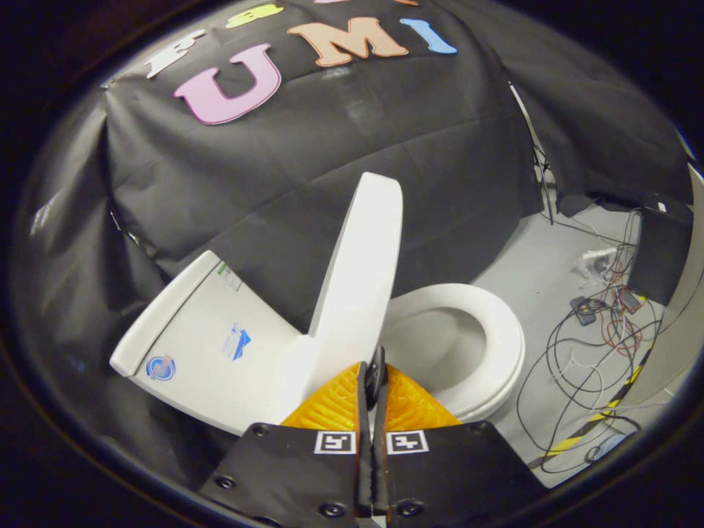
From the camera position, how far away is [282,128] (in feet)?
1.751

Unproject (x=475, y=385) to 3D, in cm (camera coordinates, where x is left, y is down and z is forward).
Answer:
(-16.0, 18.4, 24.8)

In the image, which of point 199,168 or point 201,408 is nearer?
point 201,408

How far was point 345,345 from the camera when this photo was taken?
0.420 feet

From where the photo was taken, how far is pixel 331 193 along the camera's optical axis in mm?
638

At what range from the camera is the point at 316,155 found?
0.586 metres

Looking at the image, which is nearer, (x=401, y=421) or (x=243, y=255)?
(x=401, y=421)

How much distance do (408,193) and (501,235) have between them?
19.81 inches

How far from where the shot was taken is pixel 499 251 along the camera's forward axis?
36.18 inches

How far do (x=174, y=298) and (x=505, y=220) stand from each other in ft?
3.594

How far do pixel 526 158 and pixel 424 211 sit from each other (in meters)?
0.634

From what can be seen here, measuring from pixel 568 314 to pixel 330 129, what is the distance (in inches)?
39.67

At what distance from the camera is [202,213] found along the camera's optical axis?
569mm

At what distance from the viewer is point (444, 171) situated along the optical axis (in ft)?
2.226

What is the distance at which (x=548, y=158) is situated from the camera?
744mm

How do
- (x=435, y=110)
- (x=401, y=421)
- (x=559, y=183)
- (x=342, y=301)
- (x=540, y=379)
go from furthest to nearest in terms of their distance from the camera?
(x=559, y=183) → (x=435, y=110) → (x=540, y=379) → (x=342, y=301) → (x=401, y=421)

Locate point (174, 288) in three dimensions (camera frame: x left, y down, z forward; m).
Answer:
(0.287, 0.040, 0.308)

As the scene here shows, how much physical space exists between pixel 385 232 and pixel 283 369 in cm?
43.4

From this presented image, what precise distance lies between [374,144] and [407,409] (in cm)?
69.8

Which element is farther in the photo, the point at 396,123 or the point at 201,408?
the point at 396,123

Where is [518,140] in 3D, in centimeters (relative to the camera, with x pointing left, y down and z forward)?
(-67.1, -61.2, 69.4)

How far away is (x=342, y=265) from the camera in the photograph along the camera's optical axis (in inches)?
5.25

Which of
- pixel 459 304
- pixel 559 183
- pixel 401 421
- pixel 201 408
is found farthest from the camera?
pixel 559 183
